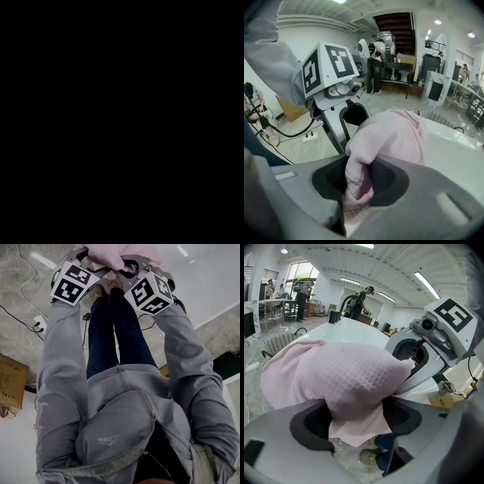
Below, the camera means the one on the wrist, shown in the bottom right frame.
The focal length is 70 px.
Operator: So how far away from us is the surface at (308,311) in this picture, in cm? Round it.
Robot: approx. 243 cm
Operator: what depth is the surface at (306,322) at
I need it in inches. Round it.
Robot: approx. 75 in
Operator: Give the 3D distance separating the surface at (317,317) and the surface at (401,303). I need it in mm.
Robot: approx. 5546 mm
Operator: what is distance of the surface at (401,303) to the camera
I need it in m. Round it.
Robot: approx. 3.81 m
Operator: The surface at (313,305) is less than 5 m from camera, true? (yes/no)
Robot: yes
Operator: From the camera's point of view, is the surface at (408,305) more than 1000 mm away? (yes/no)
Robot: yes
